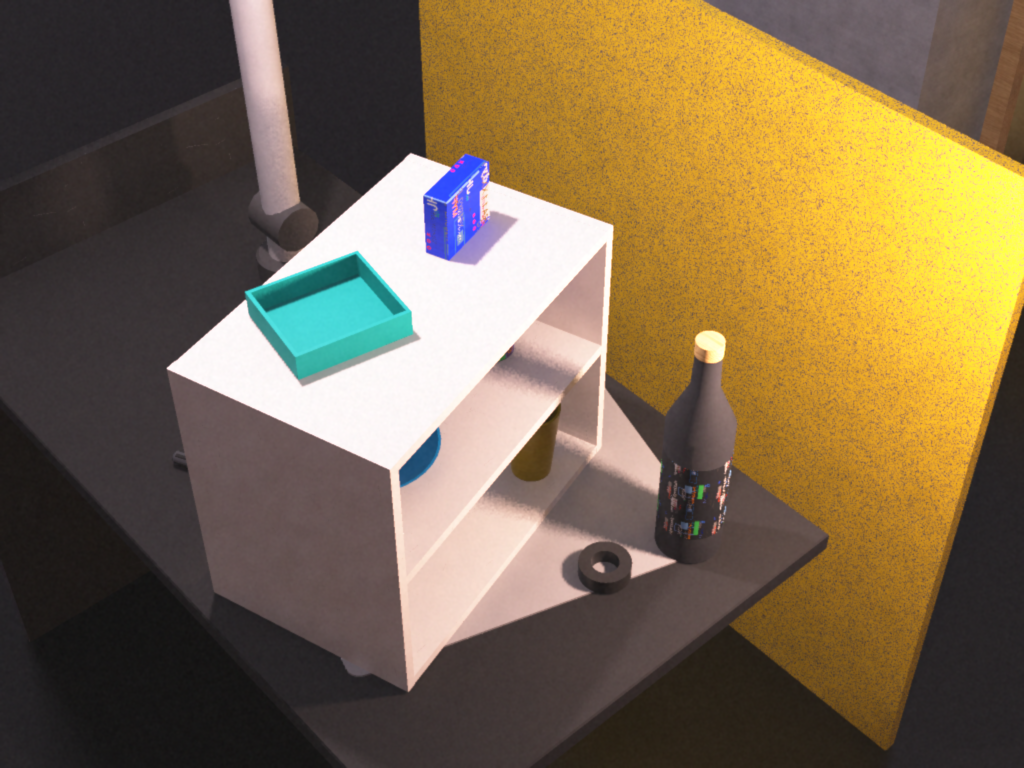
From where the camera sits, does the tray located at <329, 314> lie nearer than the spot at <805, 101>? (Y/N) Y
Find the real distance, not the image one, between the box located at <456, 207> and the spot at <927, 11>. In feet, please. 6.2
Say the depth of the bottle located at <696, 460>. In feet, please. 5.3
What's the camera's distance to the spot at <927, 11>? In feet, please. 10.2
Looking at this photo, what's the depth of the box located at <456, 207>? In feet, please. 5.1
